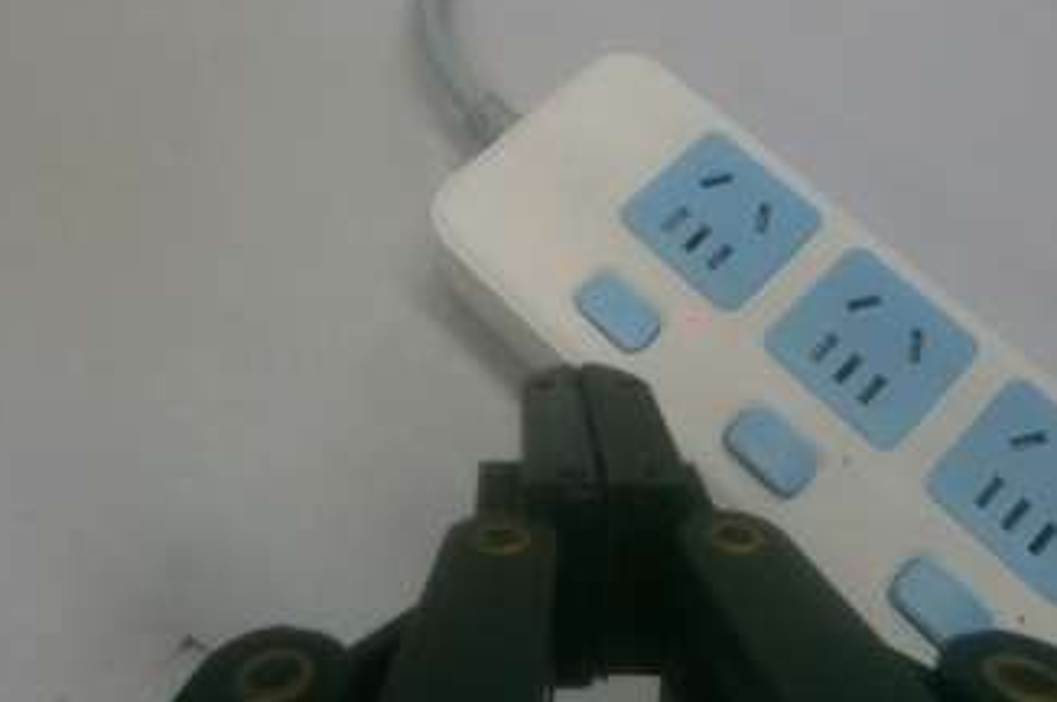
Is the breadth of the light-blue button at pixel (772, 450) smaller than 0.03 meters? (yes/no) yes
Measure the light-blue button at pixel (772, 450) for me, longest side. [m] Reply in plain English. The span of the light-blue button at pixel (772, 450) along its longest direction is 0.017 meters.
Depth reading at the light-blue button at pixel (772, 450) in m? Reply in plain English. Along the camera's viewing axis, the light-blue button at pixel (772, 450) is 0.141 meters out.
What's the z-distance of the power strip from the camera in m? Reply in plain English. In camera coordinates, the power strip has a depth of 0.155 meters.
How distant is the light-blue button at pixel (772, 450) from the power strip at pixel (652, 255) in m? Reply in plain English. The actual distance between the power strip at pixel (652, 255) and the light-blue button at pixel (772, 450) is close to 0.049 meters.
